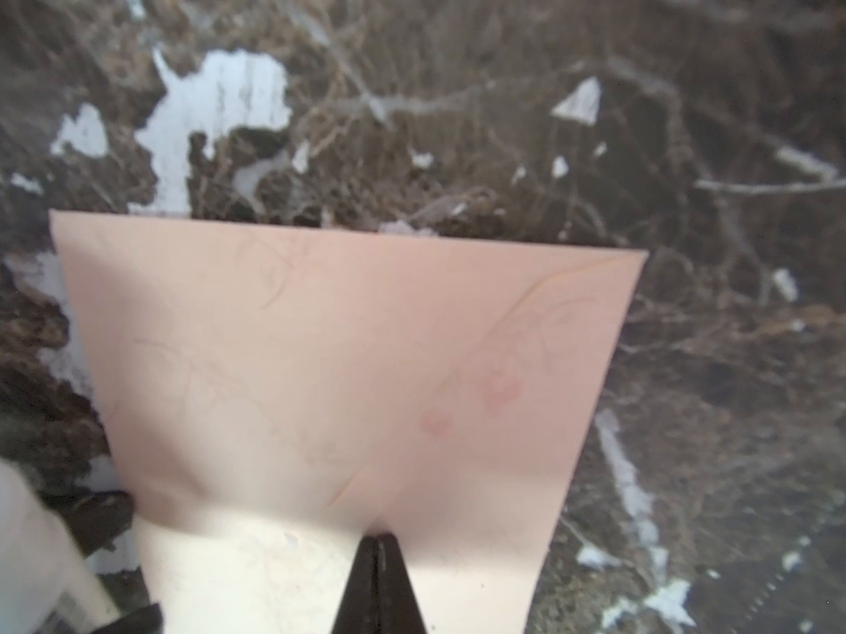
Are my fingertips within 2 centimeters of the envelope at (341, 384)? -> no
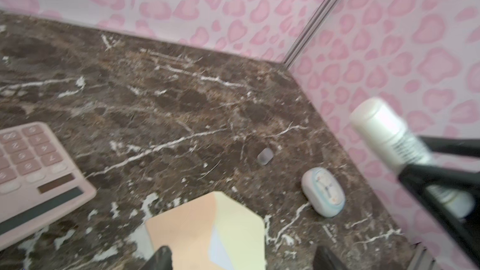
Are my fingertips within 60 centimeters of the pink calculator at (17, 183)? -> yes
